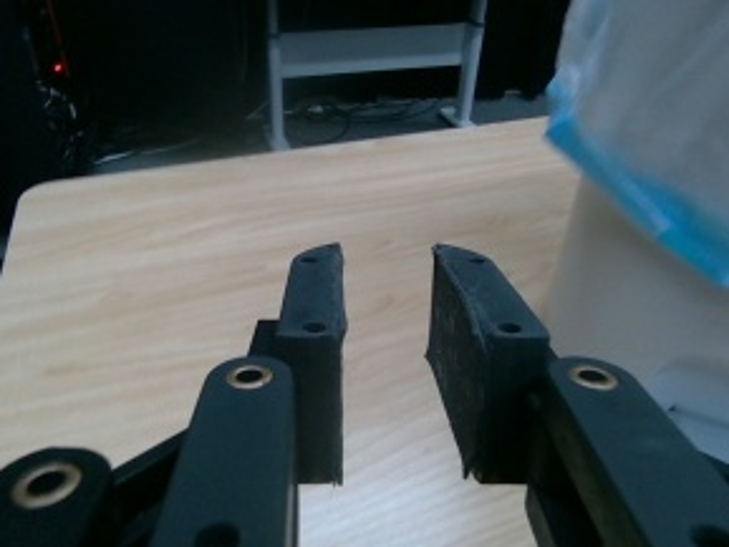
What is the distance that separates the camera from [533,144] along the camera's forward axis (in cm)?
57.0

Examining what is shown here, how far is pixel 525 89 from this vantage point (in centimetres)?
242.3

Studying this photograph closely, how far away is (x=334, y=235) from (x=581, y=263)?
0.182 meters

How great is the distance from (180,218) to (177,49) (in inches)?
54.98

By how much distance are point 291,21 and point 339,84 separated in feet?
1.298

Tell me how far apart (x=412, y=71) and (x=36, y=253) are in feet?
6.583

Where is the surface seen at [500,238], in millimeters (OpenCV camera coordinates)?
(105, -28, 433)

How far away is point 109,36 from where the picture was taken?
5.237ft

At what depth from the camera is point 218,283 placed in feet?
1.217

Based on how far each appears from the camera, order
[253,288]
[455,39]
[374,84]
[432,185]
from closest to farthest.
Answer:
[253,288]
[432,185]
[455,39]
[374,84]

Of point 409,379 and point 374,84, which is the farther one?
point 374,84

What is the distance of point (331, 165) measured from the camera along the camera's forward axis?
1.680ft

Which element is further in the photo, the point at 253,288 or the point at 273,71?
the point at 273,71

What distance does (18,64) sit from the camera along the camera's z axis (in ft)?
3.808

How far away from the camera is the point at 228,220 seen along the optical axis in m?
0.432

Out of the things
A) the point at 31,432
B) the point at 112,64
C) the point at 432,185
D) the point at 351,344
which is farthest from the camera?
the point at 112,64

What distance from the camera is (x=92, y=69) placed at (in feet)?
5.428

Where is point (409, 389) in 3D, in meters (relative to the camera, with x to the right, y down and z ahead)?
(0.025, 0.065, 0.311)

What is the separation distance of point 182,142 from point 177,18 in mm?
411

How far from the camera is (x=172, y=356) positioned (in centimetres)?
31.7

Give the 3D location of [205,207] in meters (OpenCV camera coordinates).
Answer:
(-0.131, -0.054, 0.443)

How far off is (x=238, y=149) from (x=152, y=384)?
5.424 feet

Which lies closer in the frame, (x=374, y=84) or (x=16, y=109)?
(x=16, y=109)
